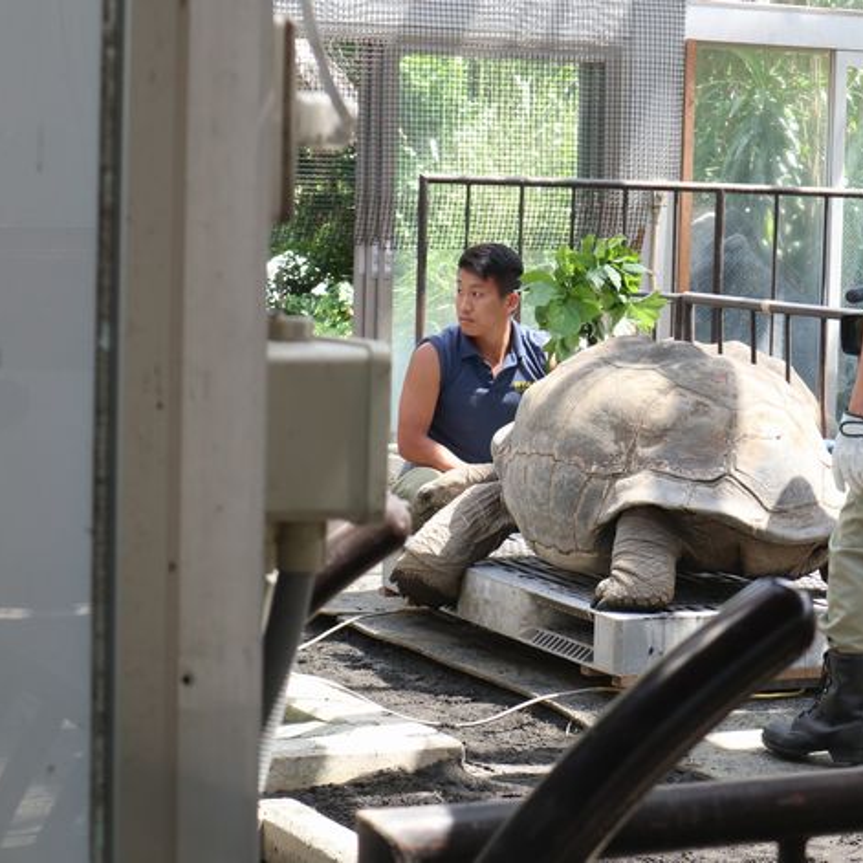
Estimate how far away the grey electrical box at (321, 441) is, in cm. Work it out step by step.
Endpoints: (327, 338), (327, 520)
Real span ≈ 10.4 cm
Apparent span = 520 - 338 = 182 px
Focal length ≈ 1970 px
Depth = focal length * real span / apparent span = 1970 * 10.4 / 182 = 112.6 cm
